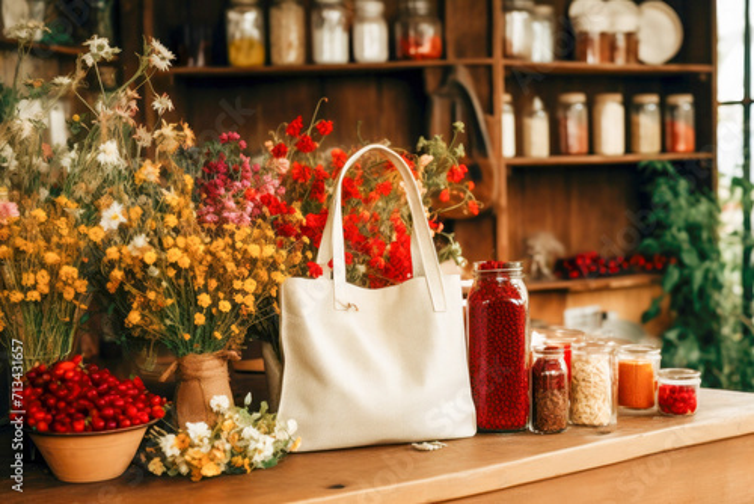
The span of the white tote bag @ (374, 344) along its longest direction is 0.47 m.
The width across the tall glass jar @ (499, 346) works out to 0.09 m.
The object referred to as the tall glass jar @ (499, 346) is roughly 0.27 m long.
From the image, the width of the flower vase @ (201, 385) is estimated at 0.09 m.
